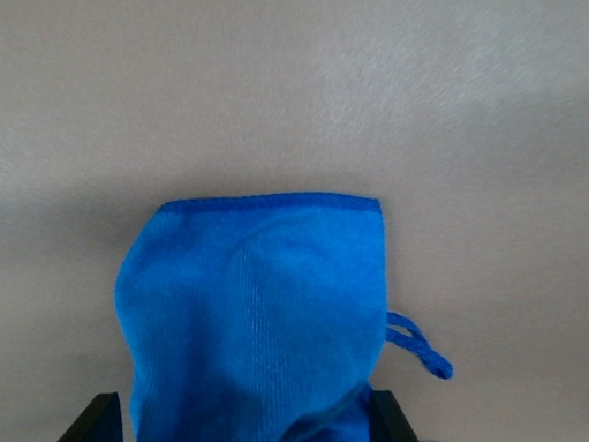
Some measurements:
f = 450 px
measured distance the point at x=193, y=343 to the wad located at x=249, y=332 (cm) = 2.0
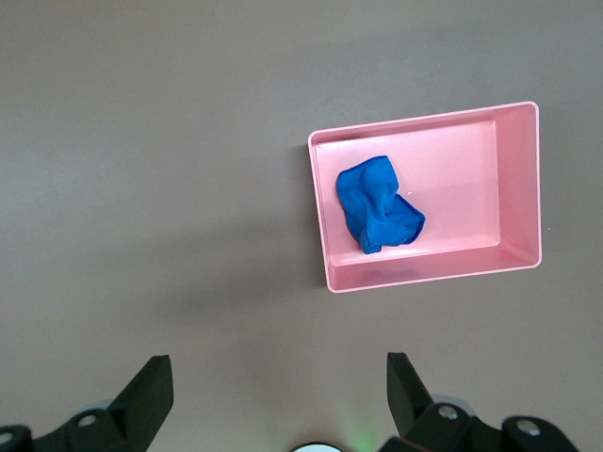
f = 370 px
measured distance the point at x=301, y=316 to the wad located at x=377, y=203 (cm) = 25.1
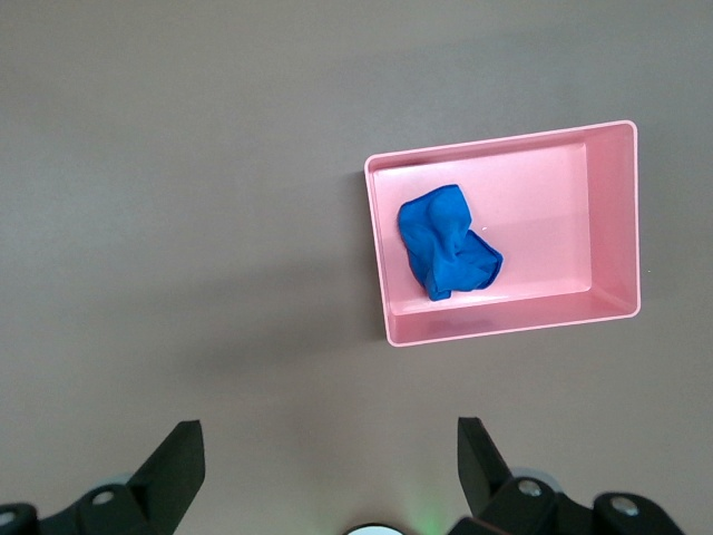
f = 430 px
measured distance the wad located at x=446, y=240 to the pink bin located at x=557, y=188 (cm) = 18.8
